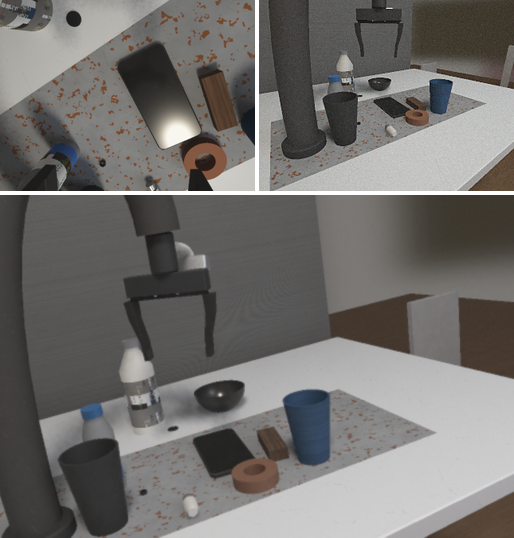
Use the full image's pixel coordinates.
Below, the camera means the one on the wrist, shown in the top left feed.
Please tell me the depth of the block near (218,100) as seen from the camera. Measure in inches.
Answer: around 10.4 in
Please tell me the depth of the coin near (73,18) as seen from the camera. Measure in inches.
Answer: around 10.9 in
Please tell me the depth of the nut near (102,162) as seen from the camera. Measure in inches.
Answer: around 12.9 in
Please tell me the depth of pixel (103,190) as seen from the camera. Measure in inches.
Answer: around 13.6 in
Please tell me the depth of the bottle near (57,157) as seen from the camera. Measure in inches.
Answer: around 11.0 in
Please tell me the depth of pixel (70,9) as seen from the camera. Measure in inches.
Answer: around 10.8 in
